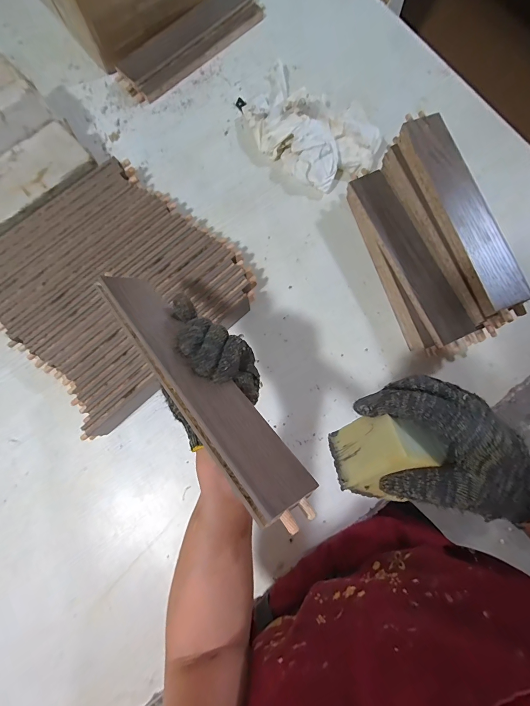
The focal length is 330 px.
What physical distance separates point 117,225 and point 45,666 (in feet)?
2.023

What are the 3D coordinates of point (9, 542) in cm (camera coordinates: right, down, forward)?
(-35.8, 26.9, 47.3)

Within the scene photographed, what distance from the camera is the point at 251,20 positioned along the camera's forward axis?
642mm

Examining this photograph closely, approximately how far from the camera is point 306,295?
1.767 ft

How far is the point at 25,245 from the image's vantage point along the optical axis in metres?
0.509

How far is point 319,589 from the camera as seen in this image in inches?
11.83

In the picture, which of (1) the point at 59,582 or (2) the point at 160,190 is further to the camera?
(2) the point at 160,190

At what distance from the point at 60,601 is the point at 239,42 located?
988mm

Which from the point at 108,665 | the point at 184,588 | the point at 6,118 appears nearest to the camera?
the point at 184,588

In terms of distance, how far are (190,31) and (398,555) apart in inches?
35.36

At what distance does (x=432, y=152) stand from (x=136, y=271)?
1.460 feet

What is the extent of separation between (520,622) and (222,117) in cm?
77.6

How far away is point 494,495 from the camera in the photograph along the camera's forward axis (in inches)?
8.67

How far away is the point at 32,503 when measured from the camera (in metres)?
0.482

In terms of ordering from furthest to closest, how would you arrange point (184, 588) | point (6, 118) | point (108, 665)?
point (6, 118)
point (108, 665)
point (184, 588)

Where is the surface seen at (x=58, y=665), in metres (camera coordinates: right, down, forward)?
(-0.272, 0.416, 0.437)

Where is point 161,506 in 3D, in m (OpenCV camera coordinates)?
(-0.148, 0.223, 0.478)

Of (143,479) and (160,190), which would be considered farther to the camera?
(160,190)

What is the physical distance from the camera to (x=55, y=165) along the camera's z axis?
529 mm

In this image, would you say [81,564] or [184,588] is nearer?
[184,588]

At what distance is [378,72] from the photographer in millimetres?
660

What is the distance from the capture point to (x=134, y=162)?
1.961 feet

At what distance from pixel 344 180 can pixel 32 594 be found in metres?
0.790
